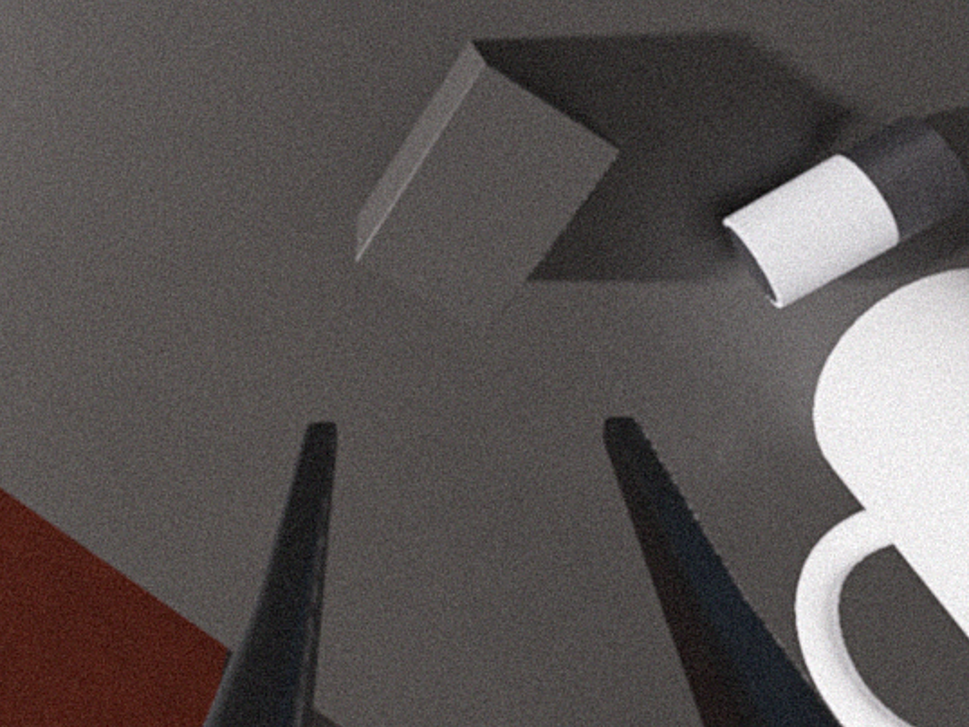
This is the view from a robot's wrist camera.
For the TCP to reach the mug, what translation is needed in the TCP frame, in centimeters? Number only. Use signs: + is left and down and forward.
[-11.4, 5.1, 5.3]

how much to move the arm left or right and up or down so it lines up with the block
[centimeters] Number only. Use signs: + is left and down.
[-0.8, -1.1]

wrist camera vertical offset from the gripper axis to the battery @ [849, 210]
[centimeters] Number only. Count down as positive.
-0.2

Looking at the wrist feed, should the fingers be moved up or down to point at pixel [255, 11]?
up

